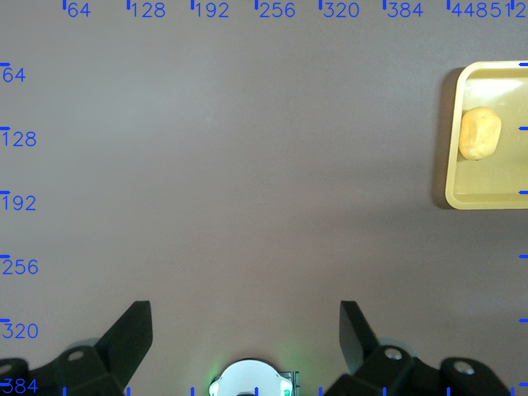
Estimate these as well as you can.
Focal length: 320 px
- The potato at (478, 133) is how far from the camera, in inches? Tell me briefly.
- From where the picture was taken, the potato at (478, 133) is about 22.2 inches away.
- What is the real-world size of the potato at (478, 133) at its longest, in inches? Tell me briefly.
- Based on the photo, the length of the potato at (478, 133) is estimated at 3.7 inches.
